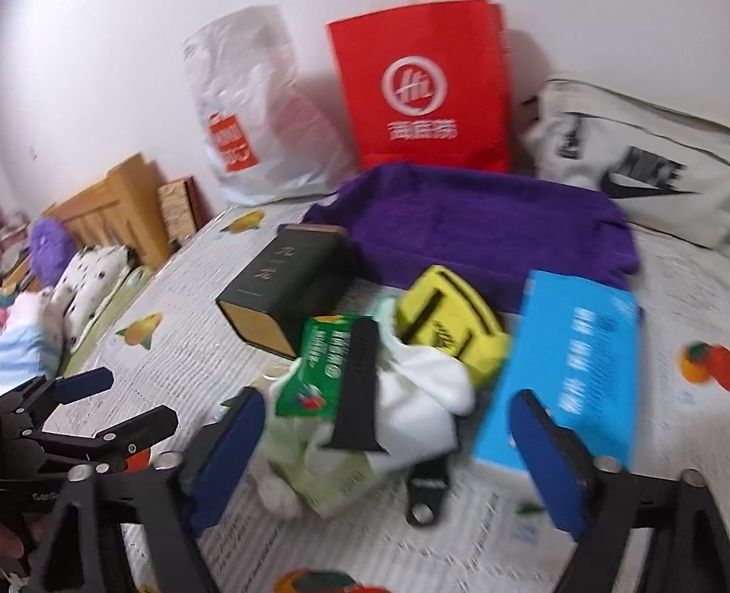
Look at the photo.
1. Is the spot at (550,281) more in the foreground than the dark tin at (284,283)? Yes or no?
Yes.
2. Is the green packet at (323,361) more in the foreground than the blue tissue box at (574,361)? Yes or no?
No.
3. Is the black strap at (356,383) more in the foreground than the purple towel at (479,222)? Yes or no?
Yes.
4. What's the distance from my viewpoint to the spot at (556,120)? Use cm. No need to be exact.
36 cm.
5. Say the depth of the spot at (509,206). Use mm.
400 mm.
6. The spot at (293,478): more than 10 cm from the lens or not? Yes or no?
Yes.
